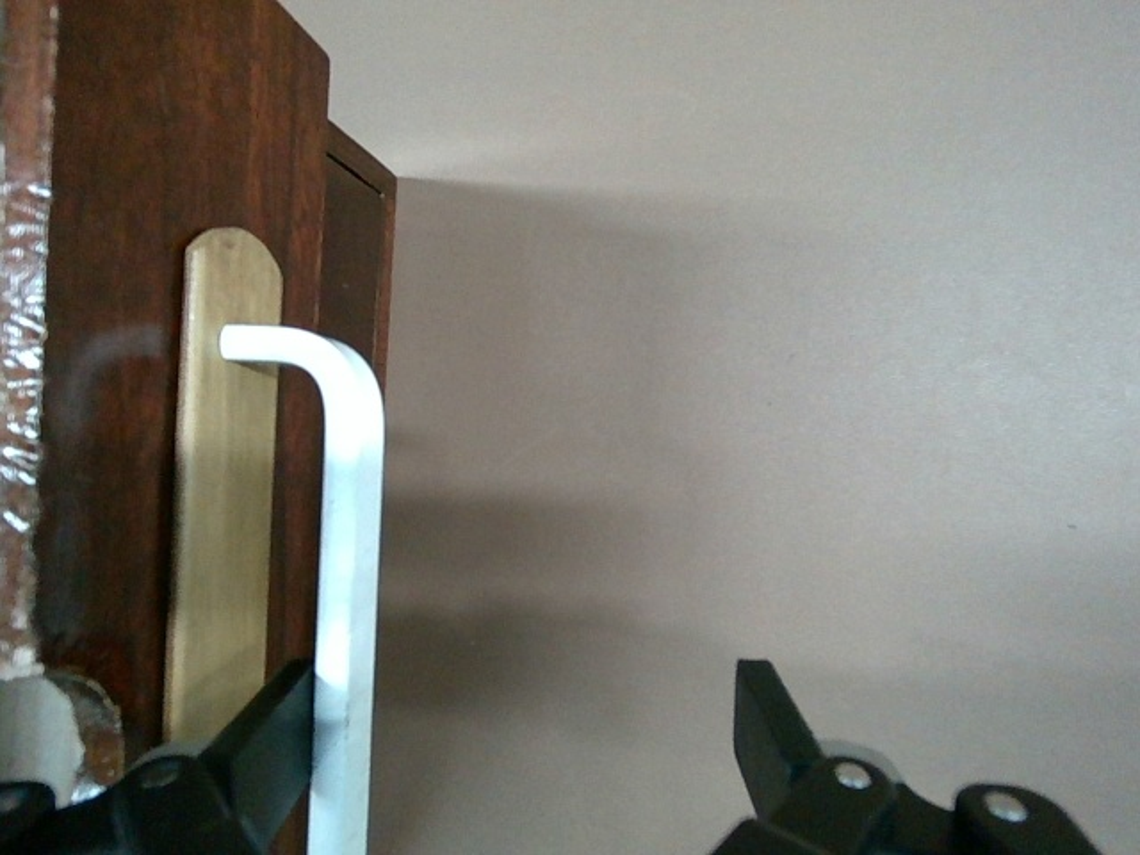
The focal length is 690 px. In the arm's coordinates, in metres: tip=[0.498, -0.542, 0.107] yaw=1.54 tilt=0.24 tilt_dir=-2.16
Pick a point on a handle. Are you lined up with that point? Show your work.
Handle: at (351, 537)
Where the gripper would land: (610, 597)
Gap right in the picture ~ -0.026 m
Gap up in the picture ~ 0.041 m
Picture right, in the arm's axes = (cos(yaw), sin(yaw)) = (cos(1.54), sin(1.54)) = (0.031, 1.000)
Picture up, in the arm's axes = (-sin(yaw), cos(yaw)) = (-1.000, 0.031)
Move = gap right * picture right + gap up * picture up = -0.026 * (0.031, 1.000) + 0.041 * (-1.000, 0.031) = (-0.042, -0.025) m
Target = tip + move = (0.498, -0.542) + (-0.042, -0.025) = (0.456, -0.567) m
Length of the move = sqrt((-0.042)**2 + (-0.025)**2) = 0.049 m
Lined up (within 0.02 m)? 0.049 >= 0.02, so no
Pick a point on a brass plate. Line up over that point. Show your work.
Brass plate: at (223, 537)
Where the gripper would land: (610, 597)
Gap right in the picture ~ -0.057 m
Gap up in the picture ~ 0.041 m
Picture right, in the arm's axes = (cos(yaw), sin(yaw)) = (cos(1.54), sin(1.54)) = (0.031, 1.000)
Picture up, in the arm's axes = (-sin(yaw), cos(yaw)) = (-1.000, 0.031)
Move = gap right * picture right + gap up * picture up = -0.057 * (0.031, 1.000) + 0.041 * (-1.000, 0.031) = (-0.043, -0.056) m
Target = tip + move = (0.498, -0.542) + (-0.043, -0.056) = (0.455, -0.598) m
Length of the move = sqrt((-0.043)**2 + (-0.056)**2) = 0.071 m
Lined up already (within 0.02 m)? 0.071 >= 0.02, so no
